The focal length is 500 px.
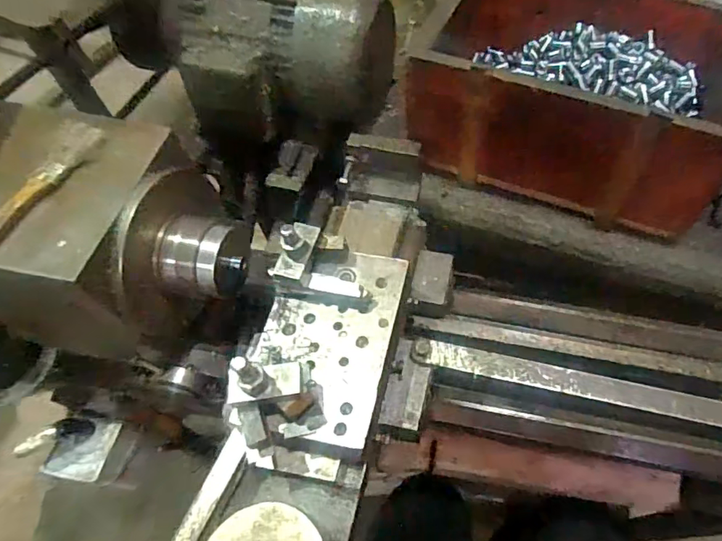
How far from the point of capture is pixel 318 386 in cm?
42.8

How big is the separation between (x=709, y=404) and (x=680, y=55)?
17.49 inches

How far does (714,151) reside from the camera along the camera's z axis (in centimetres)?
43.6

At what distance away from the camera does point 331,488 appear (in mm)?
434

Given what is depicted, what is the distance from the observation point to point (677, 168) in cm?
46.8

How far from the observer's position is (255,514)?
0.41 m

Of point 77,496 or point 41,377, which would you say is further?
point 77,496

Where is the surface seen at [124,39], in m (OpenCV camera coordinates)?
(-0.294, -0.296, 0.698)

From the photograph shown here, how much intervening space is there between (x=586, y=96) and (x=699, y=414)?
1.081 feet

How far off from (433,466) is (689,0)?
651 mm

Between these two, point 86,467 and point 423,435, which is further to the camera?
point 86,467

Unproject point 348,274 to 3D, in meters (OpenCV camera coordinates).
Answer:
(-0.008, 0.004, 0.484)

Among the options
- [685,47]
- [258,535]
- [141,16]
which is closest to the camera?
[258,535]

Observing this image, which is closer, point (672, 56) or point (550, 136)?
point (550, 136)

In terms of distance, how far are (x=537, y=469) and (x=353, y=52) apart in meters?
0.55

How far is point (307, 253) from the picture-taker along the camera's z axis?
0.46m

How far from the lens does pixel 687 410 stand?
42.1cm

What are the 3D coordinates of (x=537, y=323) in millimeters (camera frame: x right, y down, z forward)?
(197, 59, 521)

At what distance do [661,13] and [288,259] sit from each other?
553 mm

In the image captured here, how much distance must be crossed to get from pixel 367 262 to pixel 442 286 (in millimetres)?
90

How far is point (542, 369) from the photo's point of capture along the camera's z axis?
1.499ft

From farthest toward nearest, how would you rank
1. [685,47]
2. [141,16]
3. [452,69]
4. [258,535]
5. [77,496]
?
[77,496] → [141,16] → [685,47] → [452,69] → [258,535]

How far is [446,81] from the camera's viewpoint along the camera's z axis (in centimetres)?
53.1
